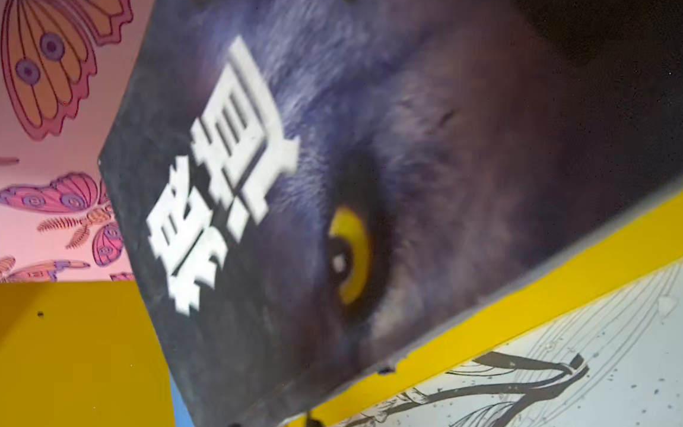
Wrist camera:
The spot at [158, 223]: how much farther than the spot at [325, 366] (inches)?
around 2.1 inches
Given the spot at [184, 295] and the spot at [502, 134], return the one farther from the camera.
the spot at [184, 295]
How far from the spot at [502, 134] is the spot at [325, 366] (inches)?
around 2.6 inches
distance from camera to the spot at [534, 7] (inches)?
around 2.8 inches
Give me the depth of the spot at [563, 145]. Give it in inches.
around 2.7 inches
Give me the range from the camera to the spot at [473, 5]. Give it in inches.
around 3.0 inches
